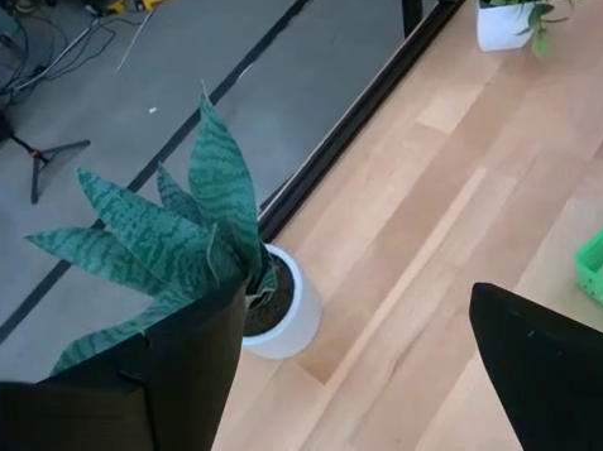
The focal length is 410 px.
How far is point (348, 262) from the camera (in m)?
0.45
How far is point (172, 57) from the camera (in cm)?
226.1
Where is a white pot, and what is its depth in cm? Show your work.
Location: (501, 19)
Edge pixels: (477, 27), (526, 27)
Apparent size = 526 − 477 = 49 px
Actual size ≈ 5.4 cm
Depth = focal length × actual size ÷ apparent size = 410 × 5.4 ÷ 49 = 45.2 cm
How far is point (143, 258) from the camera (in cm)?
27.9
